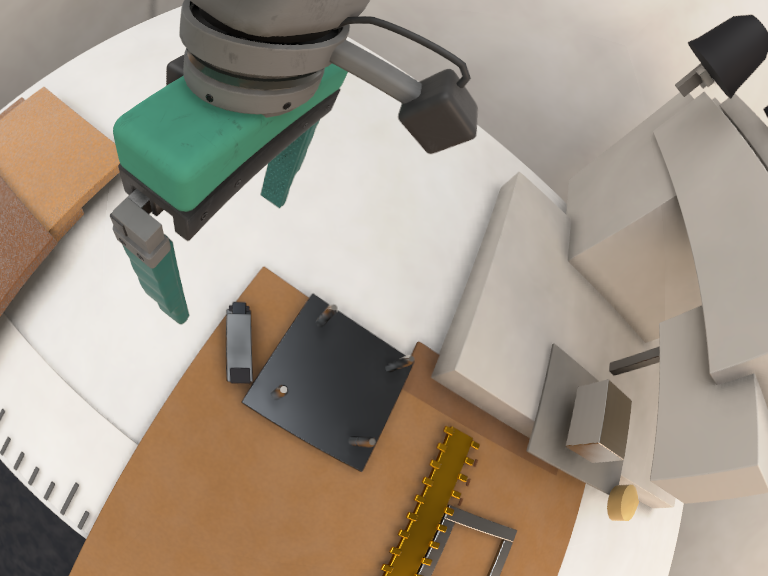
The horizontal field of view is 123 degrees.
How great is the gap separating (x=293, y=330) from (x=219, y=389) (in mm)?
118

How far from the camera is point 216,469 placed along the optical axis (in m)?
0.338

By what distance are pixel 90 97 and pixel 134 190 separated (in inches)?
23.11

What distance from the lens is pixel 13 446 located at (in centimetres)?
22.8

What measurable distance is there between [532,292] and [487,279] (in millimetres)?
103

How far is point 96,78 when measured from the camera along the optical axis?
439mm

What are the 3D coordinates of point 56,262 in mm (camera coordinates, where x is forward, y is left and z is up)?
(333, 433, 34)

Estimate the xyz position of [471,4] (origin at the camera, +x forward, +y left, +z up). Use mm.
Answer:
(851, -273, 886)

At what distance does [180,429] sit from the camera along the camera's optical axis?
1.107 ft

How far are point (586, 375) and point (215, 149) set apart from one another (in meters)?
0.642

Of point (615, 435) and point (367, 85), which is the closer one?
point (615, 435)

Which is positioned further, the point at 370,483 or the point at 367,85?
the point at 367,85

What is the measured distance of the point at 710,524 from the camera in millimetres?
992

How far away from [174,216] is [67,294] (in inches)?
14.75

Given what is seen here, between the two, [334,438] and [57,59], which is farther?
[57,59]

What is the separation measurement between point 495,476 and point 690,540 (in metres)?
1.847

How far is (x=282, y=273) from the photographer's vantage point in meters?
0.475

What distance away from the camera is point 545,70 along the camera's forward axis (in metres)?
0.921

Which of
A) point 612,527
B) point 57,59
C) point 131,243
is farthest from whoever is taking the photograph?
point 57,59

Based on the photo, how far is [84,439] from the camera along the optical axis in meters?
0.282

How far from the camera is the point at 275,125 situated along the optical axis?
147mm

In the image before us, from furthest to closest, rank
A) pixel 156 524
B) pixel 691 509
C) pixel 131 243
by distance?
pixel 691 509 → pixel 156 524 → pixel 131 243

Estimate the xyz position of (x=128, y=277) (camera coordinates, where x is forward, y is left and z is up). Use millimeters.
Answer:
(377, 327, 13)
